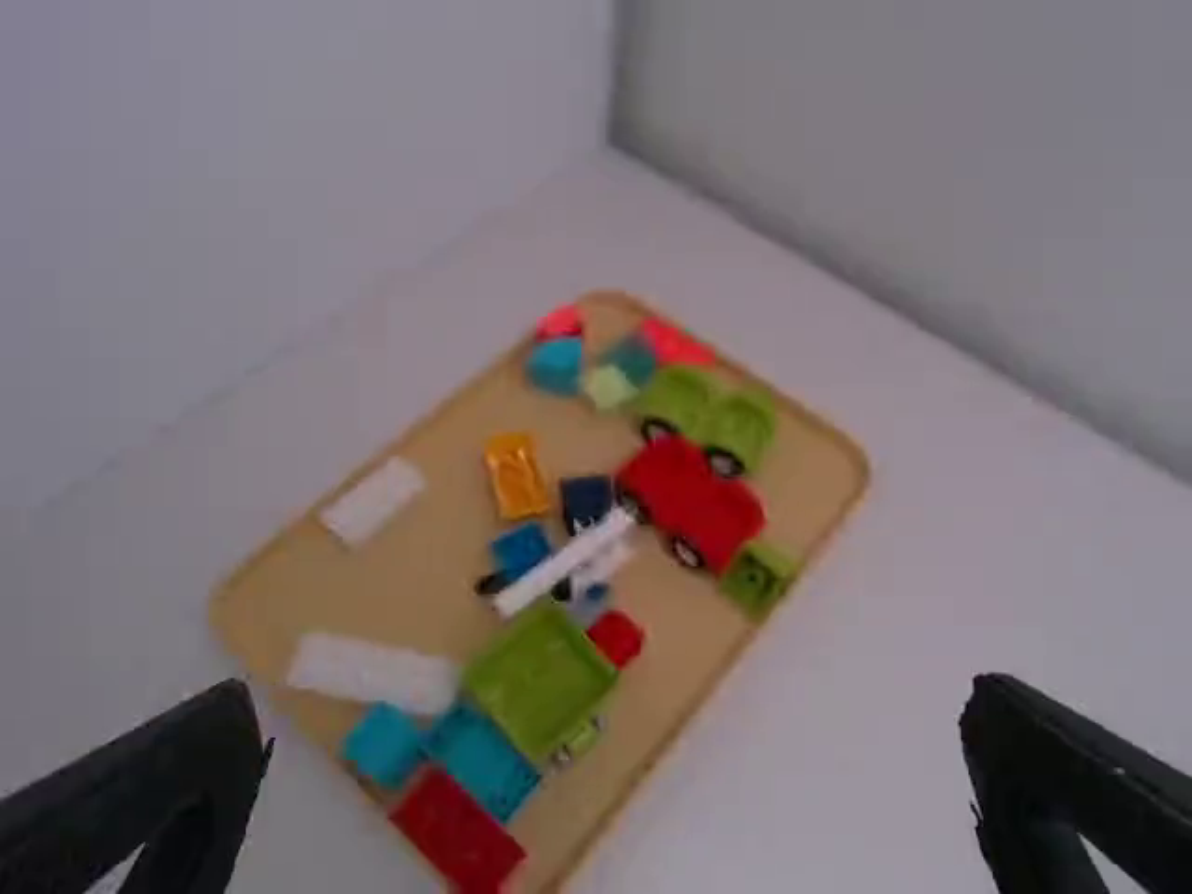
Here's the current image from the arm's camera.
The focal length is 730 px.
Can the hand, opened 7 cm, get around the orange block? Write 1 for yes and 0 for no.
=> 1
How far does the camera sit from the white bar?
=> Approx. 42.2 cm.
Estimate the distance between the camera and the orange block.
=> Approx. 47.5 cm.
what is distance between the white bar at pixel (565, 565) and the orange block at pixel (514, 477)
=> Approx. 8.0 cm.
